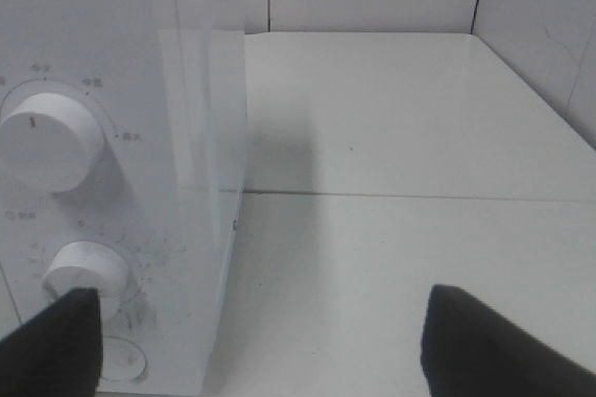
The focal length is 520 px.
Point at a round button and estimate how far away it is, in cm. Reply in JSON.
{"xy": [49, 140], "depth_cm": 19.7}
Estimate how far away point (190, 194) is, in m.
0.25
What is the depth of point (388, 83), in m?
0.78
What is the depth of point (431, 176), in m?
0.55
